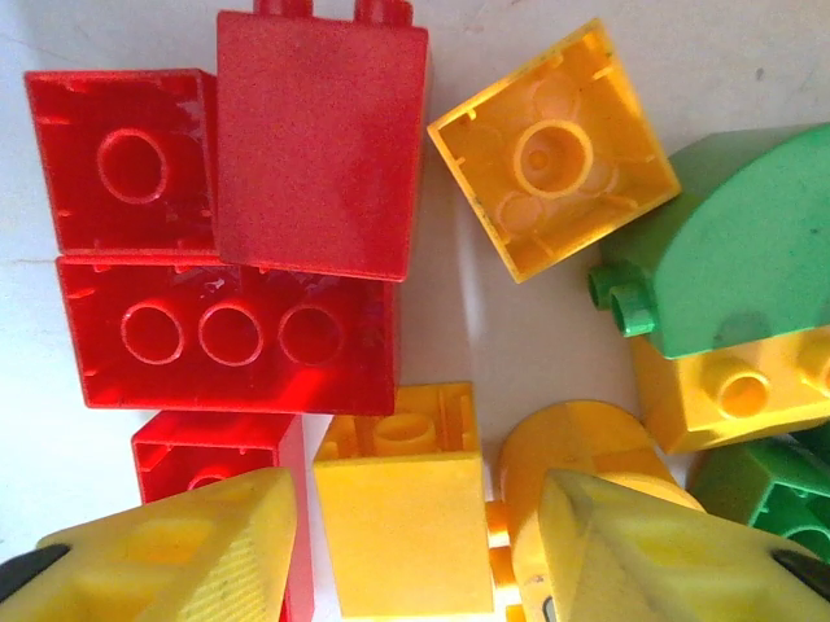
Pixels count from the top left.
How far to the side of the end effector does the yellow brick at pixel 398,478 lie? left by 4mm
